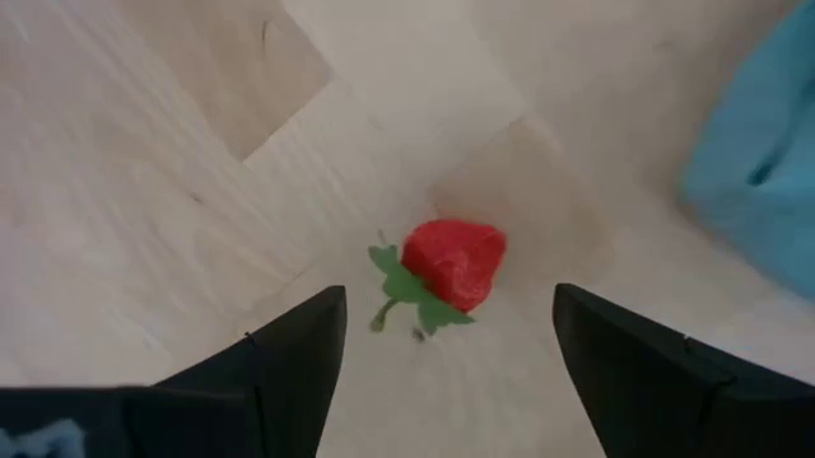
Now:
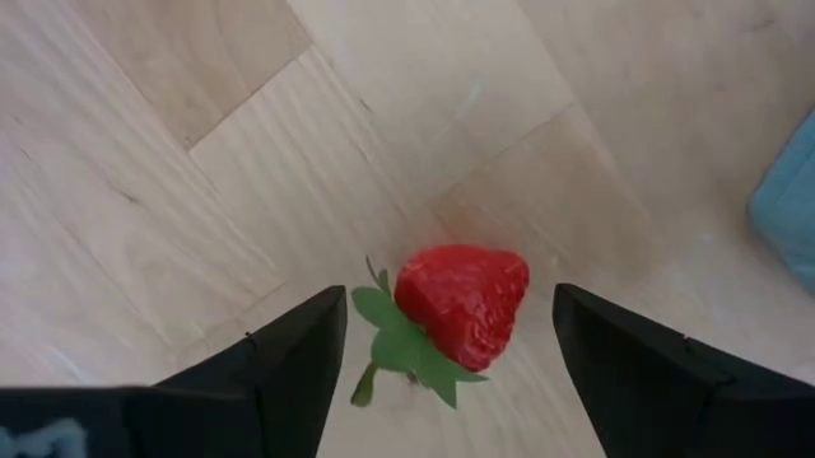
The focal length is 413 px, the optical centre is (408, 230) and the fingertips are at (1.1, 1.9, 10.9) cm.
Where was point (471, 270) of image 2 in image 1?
[458, 237]
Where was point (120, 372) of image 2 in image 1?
[184, 340]
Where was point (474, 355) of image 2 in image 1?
[464, 299]
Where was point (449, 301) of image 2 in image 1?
[442, 259]
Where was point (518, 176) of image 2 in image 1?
[490, 168]
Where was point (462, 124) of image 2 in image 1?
[445, 132]
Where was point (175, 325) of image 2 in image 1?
[229, 299]
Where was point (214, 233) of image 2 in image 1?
[261, 225]
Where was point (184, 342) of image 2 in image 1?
[235, 314]
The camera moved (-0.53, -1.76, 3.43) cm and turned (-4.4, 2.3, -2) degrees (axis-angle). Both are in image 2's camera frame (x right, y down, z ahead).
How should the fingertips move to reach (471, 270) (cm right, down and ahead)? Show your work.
Match in image 1: (458, 237)
Lens distortion: small
With the camera's turn undone = (458, 237) rotated by (4.4, -2.3, 2) degrees = (442, 207)
Shift in y = 207 − 270 = -63 px
Pixels from centre = 207 − 230 = -23 px
Depth = (focal length × move down − pixels from centre × move ahead) ÷ shift = (413 × (-1.76) − (-23) × 3.43) ÷ (-63) = (-726.88 − (-78.89)) ÷ (-63) = -647.99 ÷ (-63) = 10.3 cm
Right of the camera = (x − centre x) × depth ÷ focal length = (471 − 408) × 10.3 ÷ 413 = 1.6 cm
Down from the camera = (y − centre y) × depth ÷ focal length = (270 − 230) × 10.3 ÷ 413 = 1.0 cm
From the fingertips = (right, down, depth) − fingertips = (1.6, 1.0, 10.3) − (1.1, 1.9, 10.9) = (0.5, -0.9, -0.6) cm
Between the fingers? maybe
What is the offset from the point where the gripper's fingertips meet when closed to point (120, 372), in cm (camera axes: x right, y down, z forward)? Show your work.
Match in image 1: (184, 340)
Lens distortion: small
With the camera's turn undone = (184, 340) rotated by (4.4, -2.3, 2) degrees = (163, 301)
Shift in y = 301 − 372 = -71 px
Pixels from centre = 301 − 230 = 71 px
Depth = (focal length × move down − pixels from centre × move ahead) ÷ shift = (413 × (-1.76) − 71 × 3.43) ÷ (-71) = (-726.88 − 243.53) ÷ (-71) = -970.41 ÷ (-71) = 13.7 cm
Right of the camera ≈ -9.7 cm
Down from the camera ≈ 4.8 cm
From the fingertips = (right, down, depth) − fingertips = (-9.7, 4.8, 13.7) − (1.1, 1.9, 10.9) = (-10.8, 2.9, 2.8) cm
Between the fingers? no
